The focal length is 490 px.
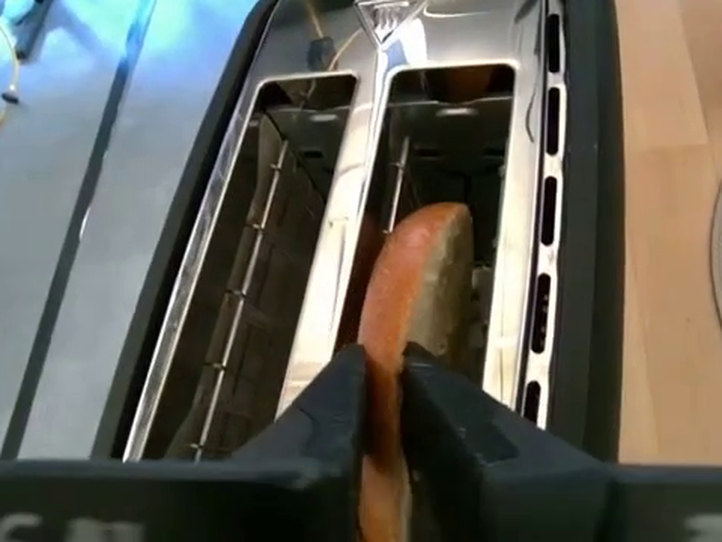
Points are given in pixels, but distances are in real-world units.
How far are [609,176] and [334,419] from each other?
0.10m

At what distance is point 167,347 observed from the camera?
134 mm

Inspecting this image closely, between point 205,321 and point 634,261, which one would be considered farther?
point 634,261

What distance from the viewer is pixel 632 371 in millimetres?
269

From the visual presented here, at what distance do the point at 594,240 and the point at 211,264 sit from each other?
0.11 meters

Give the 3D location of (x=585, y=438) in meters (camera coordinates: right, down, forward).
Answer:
(0.047, 0.036, 0.105)

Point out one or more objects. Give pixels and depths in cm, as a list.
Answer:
- bagel [415, 309]: 10.8 cm

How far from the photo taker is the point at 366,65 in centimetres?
15.5

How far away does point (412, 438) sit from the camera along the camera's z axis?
88mm

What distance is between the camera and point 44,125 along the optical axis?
196.4cm

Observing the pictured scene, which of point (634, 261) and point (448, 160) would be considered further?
point (634, 261)

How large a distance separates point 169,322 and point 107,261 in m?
1.64

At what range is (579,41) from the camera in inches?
5.67

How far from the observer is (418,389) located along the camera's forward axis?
8.4 cm

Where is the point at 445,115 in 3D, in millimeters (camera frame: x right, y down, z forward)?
(25, -47, 149)

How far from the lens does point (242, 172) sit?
0.16m

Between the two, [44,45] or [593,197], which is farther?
[44,45]
